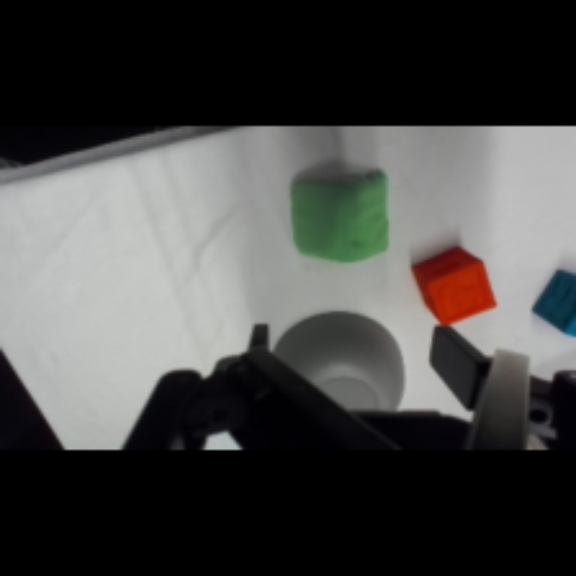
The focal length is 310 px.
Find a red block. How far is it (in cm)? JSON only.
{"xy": [453, 286], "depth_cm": 31.1}
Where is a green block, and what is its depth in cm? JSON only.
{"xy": [340, 217], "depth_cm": 30.9}
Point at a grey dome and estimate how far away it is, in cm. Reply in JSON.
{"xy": [338, 363], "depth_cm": 34.0}
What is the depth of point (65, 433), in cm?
46.1
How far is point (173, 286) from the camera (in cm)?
37.3
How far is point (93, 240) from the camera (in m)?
0.356
